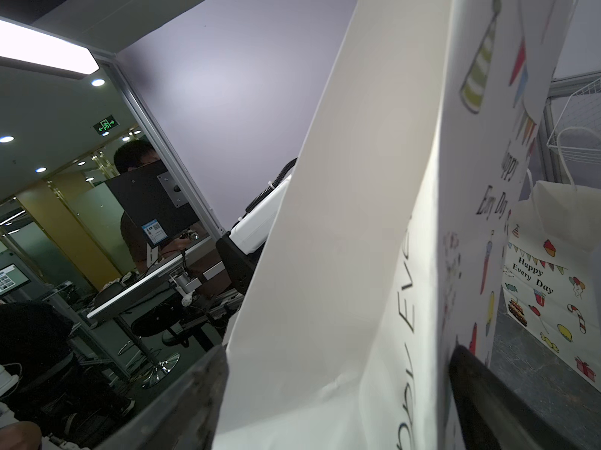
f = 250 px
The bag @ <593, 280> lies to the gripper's right.
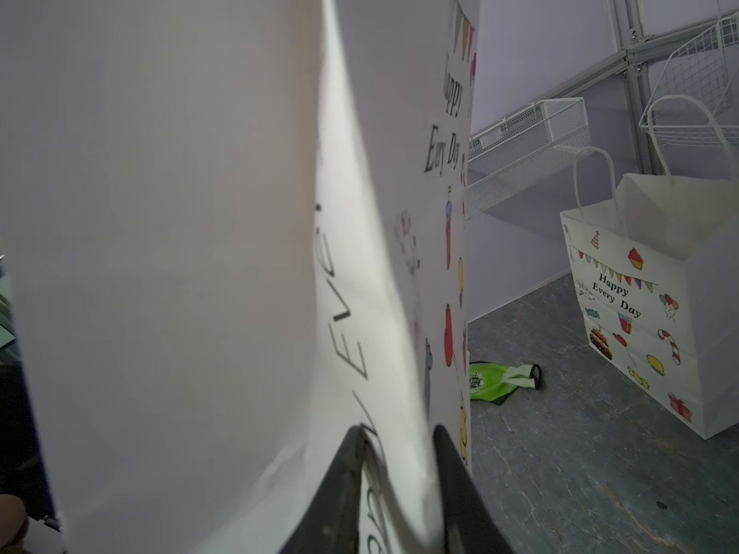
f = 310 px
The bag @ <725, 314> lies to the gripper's right.
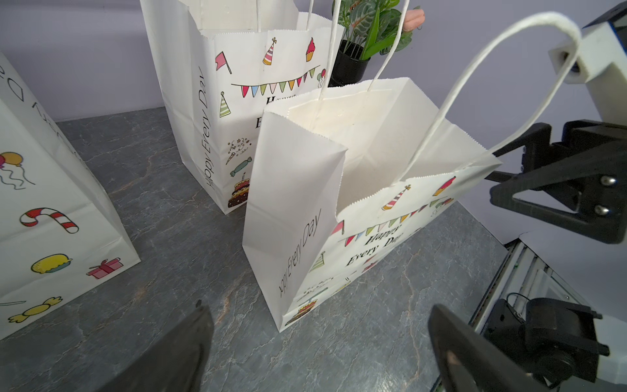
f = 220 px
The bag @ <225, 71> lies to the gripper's left.
